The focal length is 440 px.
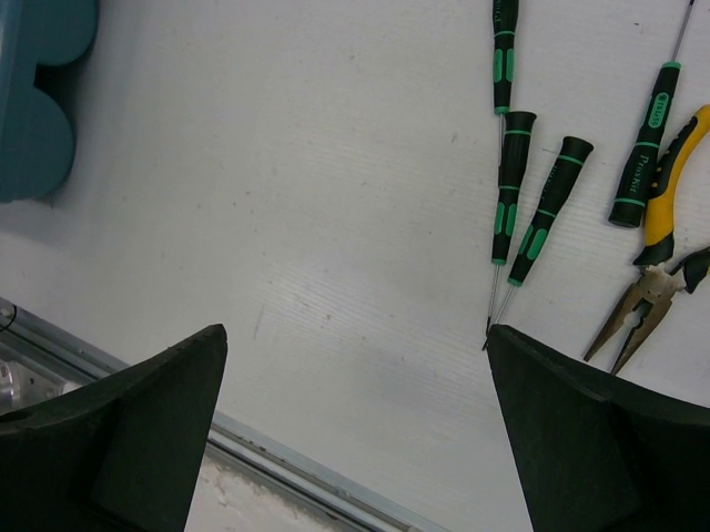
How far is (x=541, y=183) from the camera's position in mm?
282

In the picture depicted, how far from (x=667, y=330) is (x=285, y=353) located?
261 mm

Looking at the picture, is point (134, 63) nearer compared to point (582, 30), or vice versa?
point (582, 30)

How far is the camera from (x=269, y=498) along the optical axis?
1.143 ft

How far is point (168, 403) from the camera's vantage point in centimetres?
10.5

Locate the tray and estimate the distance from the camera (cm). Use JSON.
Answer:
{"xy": [39, 100], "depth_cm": 36.6}

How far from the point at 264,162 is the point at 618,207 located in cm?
25.3

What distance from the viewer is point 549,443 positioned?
102 millimetres

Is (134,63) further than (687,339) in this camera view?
Yes

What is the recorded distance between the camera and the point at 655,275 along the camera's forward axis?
25.3 centimetres

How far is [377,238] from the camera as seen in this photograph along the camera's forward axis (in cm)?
32.0

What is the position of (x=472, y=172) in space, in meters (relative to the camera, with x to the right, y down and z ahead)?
(0.076, -0.066, 0.297)

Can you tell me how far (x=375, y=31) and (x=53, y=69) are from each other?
0.330 meters

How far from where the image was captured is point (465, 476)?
0.303 metres

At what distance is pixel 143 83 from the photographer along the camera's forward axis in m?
0.390

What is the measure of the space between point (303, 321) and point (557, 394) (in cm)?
26.0

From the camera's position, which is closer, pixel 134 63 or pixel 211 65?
pixel 211 65

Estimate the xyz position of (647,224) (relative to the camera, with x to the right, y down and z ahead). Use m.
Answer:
(0.169, -0.026, 0.254)
